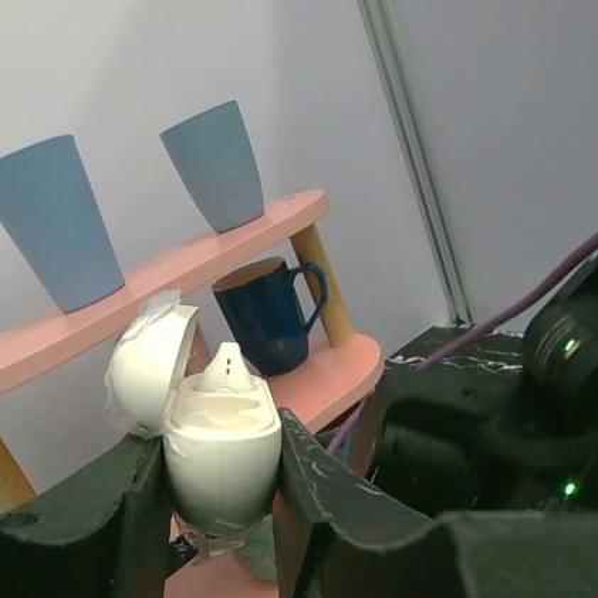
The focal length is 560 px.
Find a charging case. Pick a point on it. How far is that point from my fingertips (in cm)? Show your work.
Where the fingertips would meet: at (222, 418), depth ≈ 14.9 cm
Charging case: at (216, 418), depth ≈ 11.0 cm
Forward = object depth − fingertip depth = 11.0 − 14.9 = -3.9 cm
Right of the fingertips ≈ -0.1 cm
Down from the fingertips ≈ -0.5 cm
Total distance = √(forward² + right² + down²) = √((-3.9)² + (-0.1)² + (-0.5)²) = 3.9 cm
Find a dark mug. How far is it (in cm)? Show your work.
Location: (257, 299)
Edges: (233, 334), (326, 290)
Size in pixels = √((326 − 233)² + (334 − 290)²) = 103 px
Real size ≈ 10.7 cm
Distance = focal length × real size / size in pixels = 560 × 10.7 / 103 = 58.2 cm
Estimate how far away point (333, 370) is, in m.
0.56
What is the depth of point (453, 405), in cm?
25.3
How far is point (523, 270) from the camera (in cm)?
89.2
